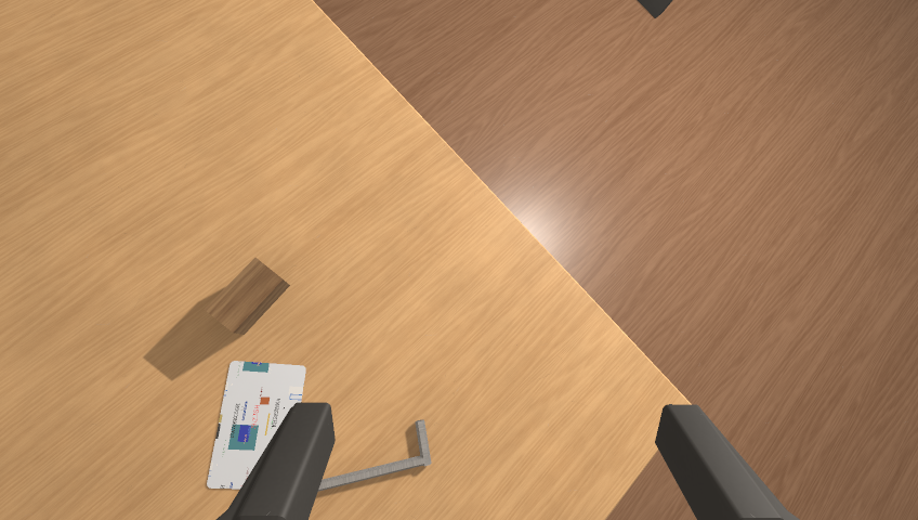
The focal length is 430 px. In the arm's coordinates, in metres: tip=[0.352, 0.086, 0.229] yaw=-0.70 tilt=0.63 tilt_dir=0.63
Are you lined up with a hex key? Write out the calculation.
Hex key: pixel (385, 467)
Going straight down, the gripper lands at: (414, 378)
Offset right in the image ~ -0.020 m
Offset up in the image ~ -0.062 m
Image right, in the arm's axes = (cos(yaw), sin(yaw)) = (cos(-0.70), sin(-0.70)) = (0.765, -0.644)
Image up, in the arm's axes = (-sin(yaw), cos(yaw)) = (0.644, 0.765)
Move = offset right * image right + offset up * image up = -0.020 * (0.765, -0.644) + (-0.062) * (0.644, 0.765) = (-0.055, -0.035) m
Goal = tip + move = (0.352, 0.086) + (-0.055, -0.035) = (0.297, 0.051) m
Distance to move = sqrt((-0.055)**2 + (-0.035)**2) = 0.065 m
Lined up (within 0.02 m)? 0.065 >= 0.02, so no
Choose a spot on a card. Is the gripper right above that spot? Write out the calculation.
Card: pixel (251, 417)
Going straight down, the gripper lands at: (414, 378)
Offset right in the image ~ -0.117 m
Offset up in the image ~ -0.026 m
Image right, in the arm's axes = (cos(yaw), sin(yaw)) = (cos(-0.70), sin(-0.70)) = (0.765, -0.644)
Image up, in the arm's axes = (-sin(yaw), cos(yaw)) = (0.644, 0.765)
Move = offset right * image right + offset up * image up = -0.117 * (0.765, -0.644) + (-0.026) * (0.644, 0.765) = (-0.106, 0.055) m
Goal = tip + move = (0.352, 0.086) + (-0.106, 0.055) = (0.246, 0.141) m
Distance to move = sqrt((-0.106)**2 + 0.055**2) = 0.119 m
Lined up (within 0.02 m)? 0.119 >= 0.02, so no
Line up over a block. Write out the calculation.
Block: pixel (247, 297)
Going straight down, the gripper lands at: (414, 378)
Offset right in the image ~ -0.121 m
Offset up in the image ~ 0.057 m
Image right, in the arm's axes = (cos(yaw), sin(yaw)) = (cos(-0.70), sin(-0.70)) = (0.765, -0.644)
Image up, in the arm's axes = (-sin(yaw), cos(yaw)) = (0.644, 0.765)
Move = offset right * image right + offset up * image up = -0.121 * (0.765, -0.644) + 0.057 * (0.644, 0.765) = (-0.056, 0.122) m
Goal = tip + move = (0.352, 0.086) + (-0.056, 0.122) = (0.296, 0.208) m
Distance to move = sqrt((-0.056)**2 + 0.122**2) = 0.134 m
Lined up before moving (within 0.02 m)? 0.134 >= 0.02, so no
